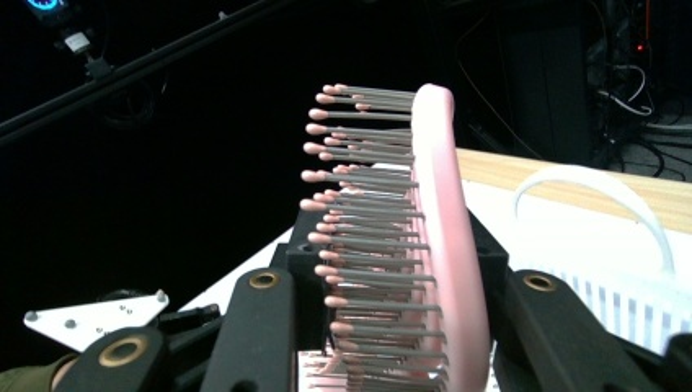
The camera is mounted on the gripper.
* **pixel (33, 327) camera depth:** 0.256 m
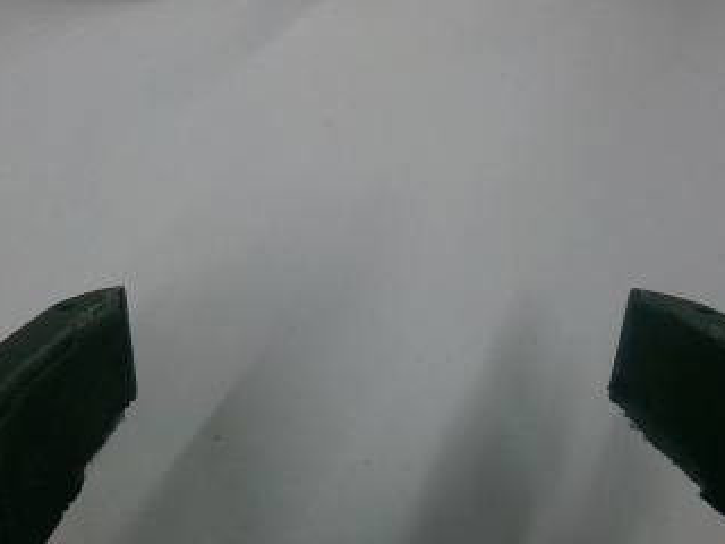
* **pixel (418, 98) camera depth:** 0.184 m
